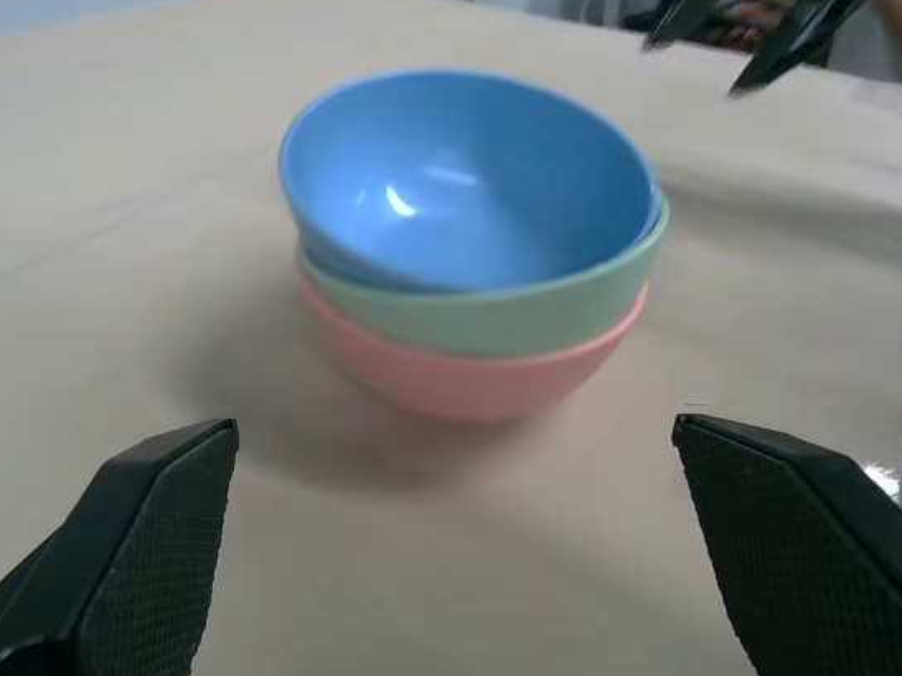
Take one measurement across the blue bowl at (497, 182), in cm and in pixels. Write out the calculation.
True span ≈ 12.9 cm
Endpoints: (282, 182), (653, 182)
Apparent span = 653 - 282 = 371 px
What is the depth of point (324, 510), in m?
0.217
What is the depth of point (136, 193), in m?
0.375
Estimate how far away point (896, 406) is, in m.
0.269
